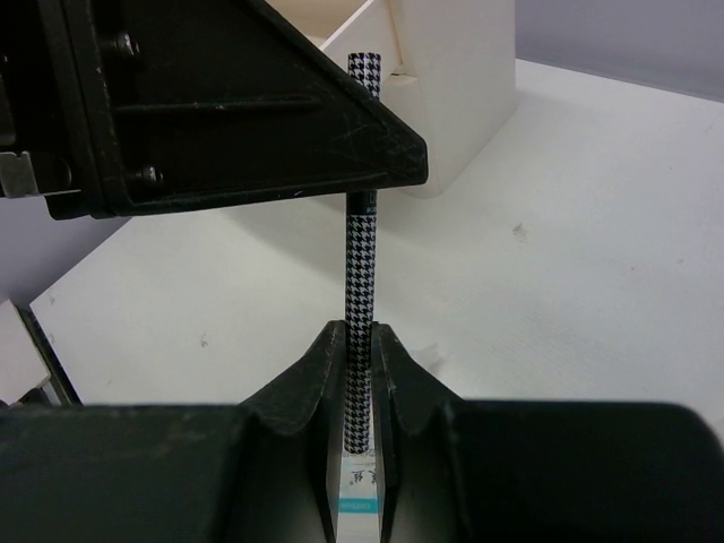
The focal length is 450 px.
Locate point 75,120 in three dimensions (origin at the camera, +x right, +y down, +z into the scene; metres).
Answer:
(-0.061, -0.032, 0.095)

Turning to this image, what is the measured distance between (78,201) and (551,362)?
36.4 centimetres

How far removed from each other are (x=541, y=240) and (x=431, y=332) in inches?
5.71

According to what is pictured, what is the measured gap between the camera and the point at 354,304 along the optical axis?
0.465ft

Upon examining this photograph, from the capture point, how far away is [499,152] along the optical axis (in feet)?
1.727

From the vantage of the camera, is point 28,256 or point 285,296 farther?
point 28,256

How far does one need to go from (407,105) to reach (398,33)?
6.8 centimetres

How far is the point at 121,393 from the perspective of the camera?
47.8cm

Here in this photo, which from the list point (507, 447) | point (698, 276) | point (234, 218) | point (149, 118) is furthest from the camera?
point (234, 218)

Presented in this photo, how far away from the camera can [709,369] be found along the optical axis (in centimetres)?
33.4

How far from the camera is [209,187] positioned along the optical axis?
11.3cm

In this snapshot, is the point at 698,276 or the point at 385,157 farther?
the point at 698,276

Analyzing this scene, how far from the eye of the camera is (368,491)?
31.8 centimetres

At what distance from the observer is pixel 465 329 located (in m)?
0.409

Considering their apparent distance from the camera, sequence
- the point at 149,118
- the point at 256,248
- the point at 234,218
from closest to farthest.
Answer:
1. the point at 149,118
2. the point at 256,248
3. the point at 234,218

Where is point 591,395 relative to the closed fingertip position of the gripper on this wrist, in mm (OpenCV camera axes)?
(184, 78, 199)

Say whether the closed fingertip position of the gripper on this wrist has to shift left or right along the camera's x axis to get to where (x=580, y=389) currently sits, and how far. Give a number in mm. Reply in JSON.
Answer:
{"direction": "right", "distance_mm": 177}

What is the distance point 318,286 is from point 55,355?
0.355 metres

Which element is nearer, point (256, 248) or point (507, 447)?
point (507, 447)

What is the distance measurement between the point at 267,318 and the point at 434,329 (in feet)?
0.594

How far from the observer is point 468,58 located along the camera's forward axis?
0.436m

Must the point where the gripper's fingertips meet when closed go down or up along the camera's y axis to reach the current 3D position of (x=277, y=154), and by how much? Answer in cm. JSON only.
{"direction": "up", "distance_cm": 5.1}

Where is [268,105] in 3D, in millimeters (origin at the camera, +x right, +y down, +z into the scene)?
(-22, -41, 112)

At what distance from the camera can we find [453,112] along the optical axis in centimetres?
45.8

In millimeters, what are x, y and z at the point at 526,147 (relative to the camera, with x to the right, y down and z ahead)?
(197, -142, 517)

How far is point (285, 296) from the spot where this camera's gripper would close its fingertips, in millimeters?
351

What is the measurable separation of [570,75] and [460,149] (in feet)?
0.677
